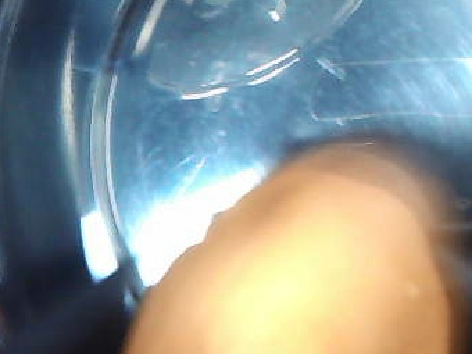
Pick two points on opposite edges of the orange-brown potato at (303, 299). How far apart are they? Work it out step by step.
Actual span ≈ 4.8 cm
Edge pixels: (145, 299), (460, 299)
Span in the image = 460 - 145 = 315 px
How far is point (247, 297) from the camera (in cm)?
8.4
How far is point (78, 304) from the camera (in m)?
0.099
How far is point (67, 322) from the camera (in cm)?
9.3
